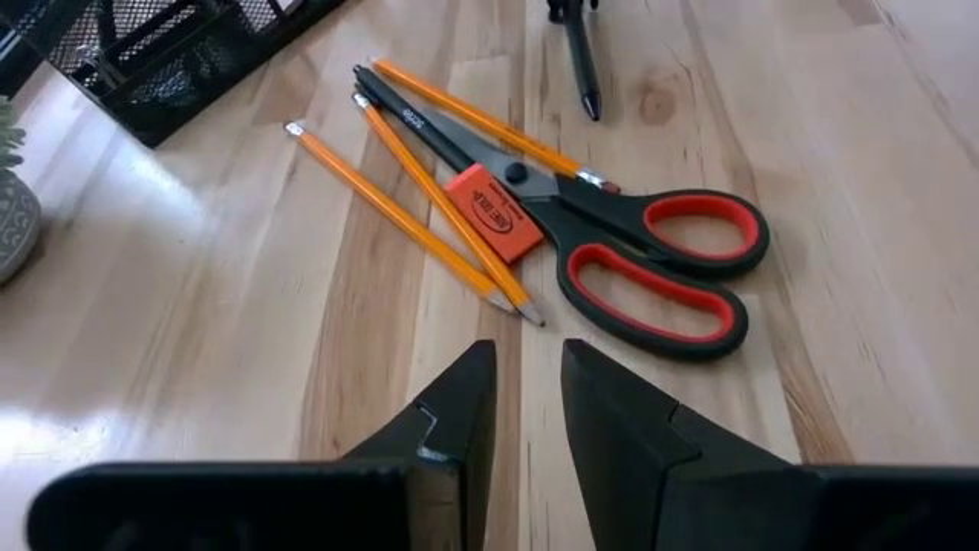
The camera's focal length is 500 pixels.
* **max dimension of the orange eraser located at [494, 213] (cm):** 4.7
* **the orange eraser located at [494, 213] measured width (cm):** 2.0
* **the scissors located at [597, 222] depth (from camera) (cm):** 20.7
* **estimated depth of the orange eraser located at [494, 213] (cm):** 21.6
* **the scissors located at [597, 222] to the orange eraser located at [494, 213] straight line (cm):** 4.4
